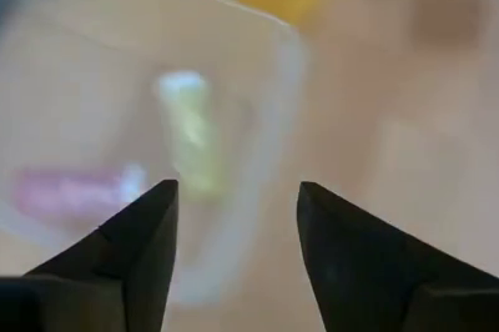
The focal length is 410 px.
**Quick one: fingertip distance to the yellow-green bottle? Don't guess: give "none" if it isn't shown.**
About 124 millimetres from the yellow-green bottle.

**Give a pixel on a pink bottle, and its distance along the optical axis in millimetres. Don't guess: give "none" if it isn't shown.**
(70, 192), 216 millimetres

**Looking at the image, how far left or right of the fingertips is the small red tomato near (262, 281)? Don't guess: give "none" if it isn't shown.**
none

